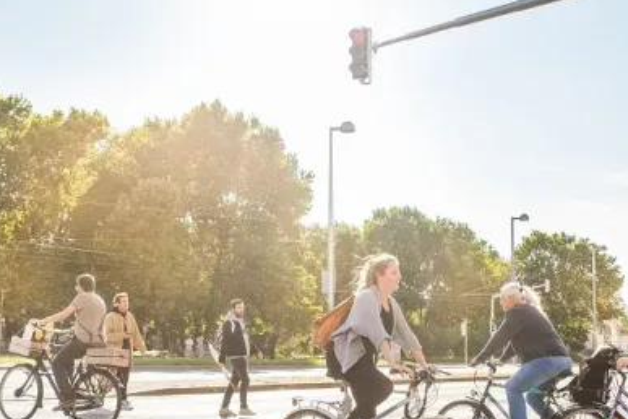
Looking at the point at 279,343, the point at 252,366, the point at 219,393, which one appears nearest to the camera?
the point at 219,393

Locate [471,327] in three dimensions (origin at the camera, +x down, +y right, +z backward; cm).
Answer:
(1002, 1337, -7666)

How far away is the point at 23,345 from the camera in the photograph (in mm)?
11516

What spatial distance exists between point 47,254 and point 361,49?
117 ft

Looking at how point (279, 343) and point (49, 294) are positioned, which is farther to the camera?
point (279, 343)

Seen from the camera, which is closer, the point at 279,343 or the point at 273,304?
the point at 273,304

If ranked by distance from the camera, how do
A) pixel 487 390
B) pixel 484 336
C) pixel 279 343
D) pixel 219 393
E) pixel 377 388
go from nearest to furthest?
pixel 377 388 < pixel 487 390 < pixel 219 393 < pixel 279 343 < pixel 484 336

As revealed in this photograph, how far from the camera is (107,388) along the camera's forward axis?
11.5 m

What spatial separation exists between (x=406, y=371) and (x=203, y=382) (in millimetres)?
16459

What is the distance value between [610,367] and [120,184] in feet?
135

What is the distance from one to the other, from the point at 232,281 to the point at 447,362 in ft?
70.1

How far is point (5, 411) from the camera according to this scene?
11428 millimetres

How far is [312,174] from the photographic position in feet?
173

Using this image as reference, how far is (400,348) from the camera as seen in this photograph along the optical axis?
7141 mm

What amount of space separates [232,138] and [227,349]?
34.6 meters

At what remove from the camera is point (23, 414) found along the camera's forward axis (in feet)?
37.9

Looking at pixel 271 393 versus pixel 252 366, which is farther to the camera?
pixel 252 366

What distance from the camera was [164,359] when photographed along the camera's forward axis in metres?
43.2

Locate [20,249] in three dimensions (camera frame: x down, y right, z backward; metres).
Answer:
(1.97, -14.57, -44.36)

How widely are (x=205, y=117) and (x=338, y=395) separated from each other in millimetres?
30664

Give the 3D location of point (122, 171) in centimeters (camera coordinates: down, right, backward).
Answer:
(-195, -985, -4622)

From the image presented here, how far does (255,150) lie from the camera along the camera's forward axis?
4888cm

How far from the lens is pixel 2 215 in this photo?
42.3 metres
